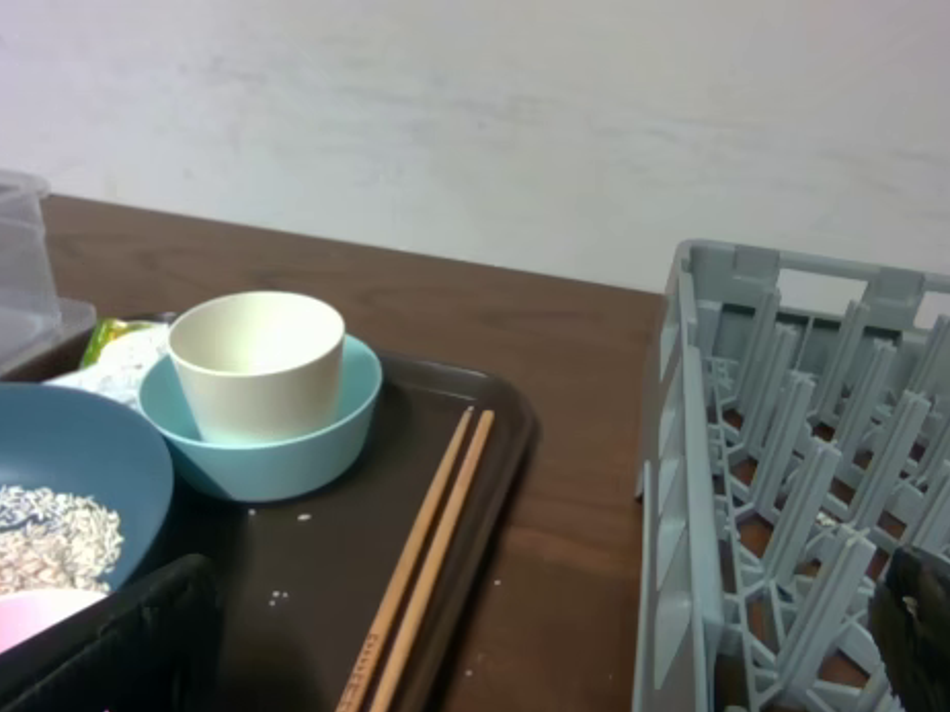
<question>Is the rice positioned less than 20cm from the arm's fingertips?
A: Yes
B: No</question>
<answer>B</answer>
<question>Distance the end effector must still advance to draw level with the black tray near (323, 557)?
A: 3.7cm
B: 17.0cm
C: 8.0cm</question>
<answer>B</answer>
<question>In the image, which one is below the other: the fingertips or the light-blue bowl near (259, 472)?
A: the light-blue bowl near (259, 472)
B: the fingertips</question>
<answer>B</answer>
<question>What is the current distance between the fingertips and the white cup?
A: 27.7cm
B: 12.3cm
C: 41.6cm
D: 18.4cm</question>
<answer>A</answer>
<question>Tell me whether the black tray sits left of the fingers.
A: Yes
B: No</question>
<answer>A</answer>
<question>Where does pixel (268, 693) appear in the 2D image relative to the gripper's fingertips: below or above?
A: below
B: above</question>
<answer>A</answer>
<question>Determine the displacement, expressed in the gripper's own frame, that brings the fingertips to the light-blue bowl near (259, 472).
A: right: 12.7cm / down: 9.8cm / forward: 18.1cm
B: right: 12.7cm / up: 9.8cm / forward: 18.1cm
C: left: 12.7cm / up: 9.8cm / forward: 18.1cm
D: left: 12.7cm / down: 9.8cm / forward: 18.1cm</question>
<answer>D</answer>
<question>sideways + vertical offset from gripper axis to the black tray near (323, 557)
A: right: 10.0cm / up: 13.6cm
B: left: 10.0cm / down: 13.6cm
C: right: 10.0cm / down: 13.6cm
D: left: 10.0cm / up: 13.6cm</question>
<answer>B</answer>
